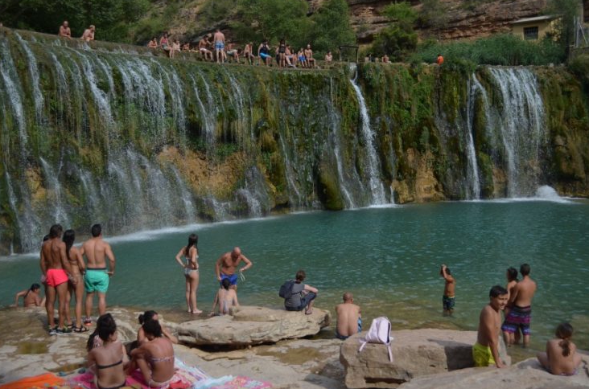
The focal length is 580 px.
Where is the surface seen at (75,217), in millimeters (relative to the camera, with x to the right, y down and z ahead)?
(-7123, 745, 18724)

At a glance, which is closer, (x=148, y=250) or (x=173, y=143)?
(x=148, y=250)

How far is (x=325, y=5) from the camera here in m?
44.4

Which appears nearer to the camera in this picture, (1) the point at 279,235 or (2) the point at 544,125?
(1) the point at 279,235

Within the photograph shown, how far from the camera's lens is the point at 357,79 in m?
29.1

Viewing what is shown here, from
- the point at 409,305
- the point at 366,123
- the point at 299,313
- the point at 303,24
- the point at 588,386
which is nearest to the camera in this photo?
the point at 588,386

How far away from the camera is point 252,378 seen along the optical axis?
275 inches

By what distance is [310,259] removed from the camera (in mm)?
15422

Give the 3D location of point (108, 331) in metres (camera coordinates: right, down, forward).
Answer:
(-2.03, 1.49, 6.27)

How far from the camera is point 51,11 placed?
30.0 m

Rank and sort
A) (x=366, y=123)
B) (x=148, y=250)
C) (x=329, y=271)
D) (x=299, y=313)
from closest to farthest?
1. (x=299, y=313)
2. (x=329, y=271)
3. (x=148, y=250)
4. (x=366, y=123)

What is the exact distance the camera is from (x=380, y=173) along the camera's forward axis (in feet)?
93.6

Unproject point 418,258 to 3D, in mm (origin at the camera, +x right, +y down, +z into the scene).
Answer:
(3298, 1697, 15368)

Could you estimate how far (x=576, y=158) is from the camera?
3067cm

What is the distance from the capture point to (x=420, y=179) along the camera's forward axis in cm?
2968

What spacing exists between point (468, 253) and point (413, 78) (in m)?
16.6

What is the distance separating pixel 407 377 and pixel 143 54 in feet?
68.4

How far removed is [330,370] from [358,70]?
23.7m

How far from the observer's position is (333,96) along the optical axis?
27.8 m

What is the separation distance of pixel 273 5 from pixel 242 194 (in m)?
25.2

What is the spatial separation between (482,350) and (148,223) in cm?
1608

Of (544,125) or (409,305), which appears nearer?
(409,305)

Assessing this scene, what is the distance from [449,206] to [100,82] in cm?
1627
